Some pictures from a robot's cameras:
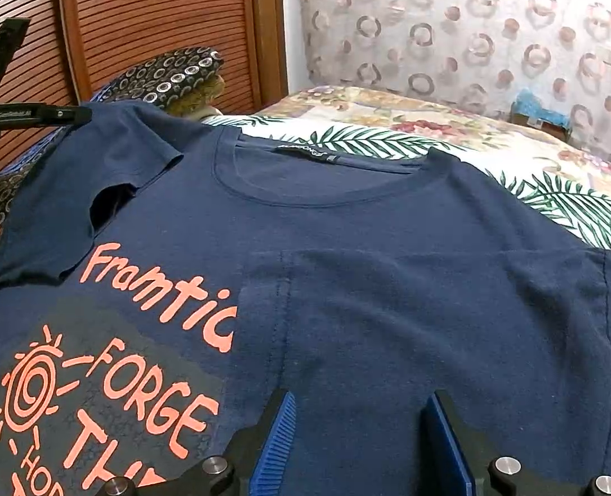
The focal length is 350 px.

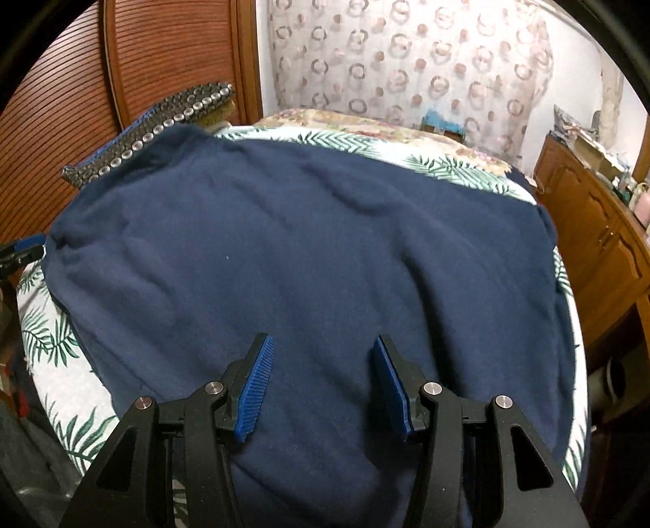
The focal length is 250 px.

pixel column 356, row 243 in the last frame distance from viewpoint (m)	0.159
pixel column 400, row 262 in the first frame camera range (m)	0.152
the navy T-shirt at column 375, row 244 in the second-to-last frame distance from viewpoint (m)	0.166
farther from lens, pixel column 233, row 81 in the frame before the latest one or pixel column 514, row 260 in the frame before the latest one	pixel column 233, row 81 in the frame before the latest one
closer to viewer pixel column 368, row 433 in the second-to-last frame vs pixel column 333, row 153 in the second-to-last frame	pixel column 368, row 433 in the second-to-last frame
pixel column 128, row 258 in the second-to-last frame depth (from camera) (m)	0.185
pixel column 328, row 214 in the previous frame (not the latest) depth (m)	0.191
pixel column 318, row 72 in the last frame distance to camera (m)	1.583
